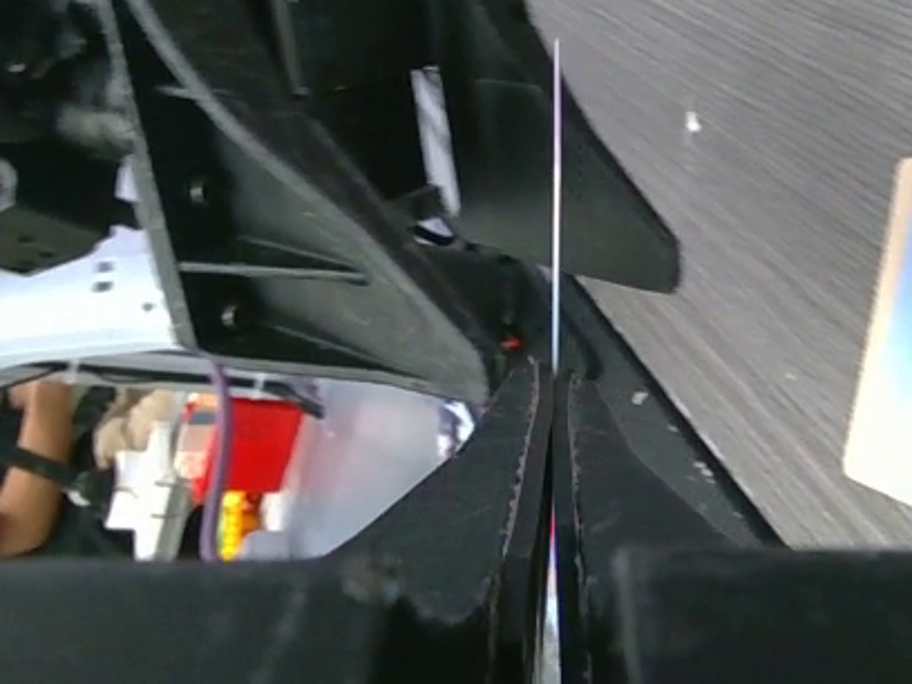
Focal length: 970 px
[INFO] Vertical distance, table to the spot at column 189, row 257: 8.3 inches
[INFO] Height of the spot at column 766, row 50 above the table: 0.0 inches
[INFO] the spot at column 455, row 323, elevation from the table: 6.5 inches
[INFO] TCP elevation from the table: 6.6 inches
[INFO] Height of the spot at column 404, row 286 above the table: 6.9 inches
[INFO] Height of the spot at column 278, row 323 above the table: 7.4 inches
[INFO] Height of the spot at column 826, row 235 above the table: 0.0 inches
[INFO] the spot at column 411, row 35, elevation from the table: 6.4 inches
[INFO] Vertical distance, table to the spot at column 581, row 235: 4.8 inches
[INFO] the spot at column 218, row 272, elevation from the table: 8.0 inches
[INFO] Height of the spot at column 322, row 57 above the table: 7.3 inches
